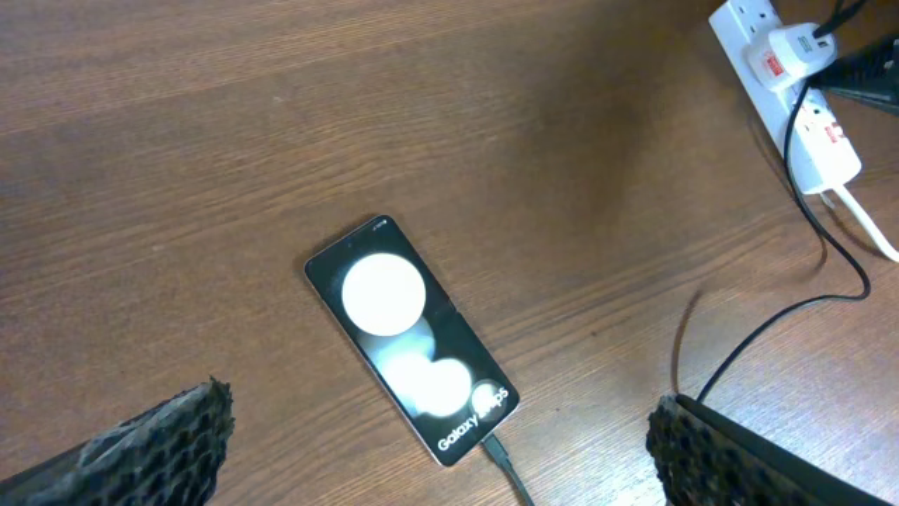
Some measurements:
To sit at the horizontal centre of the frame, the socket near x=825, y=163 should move left.
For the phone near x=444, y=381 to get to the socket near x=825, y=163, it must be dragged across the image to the right.
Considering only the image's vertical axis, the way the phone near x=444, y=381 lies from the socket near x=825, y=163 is down.
